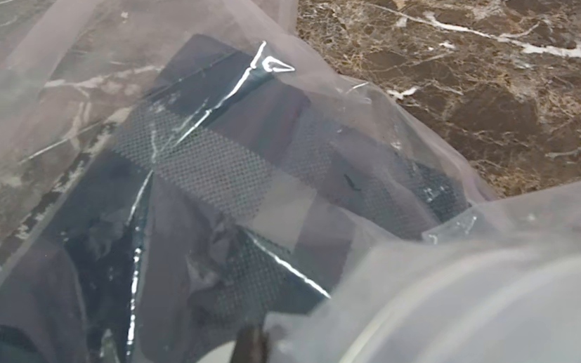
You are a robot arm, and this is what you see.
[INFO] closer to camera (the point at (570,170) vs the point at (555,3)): the point at (570,170)
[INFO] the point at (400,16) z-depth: 403 mm
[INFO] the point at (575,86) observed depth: 393 mm
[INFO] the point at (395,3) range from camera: 410 mm
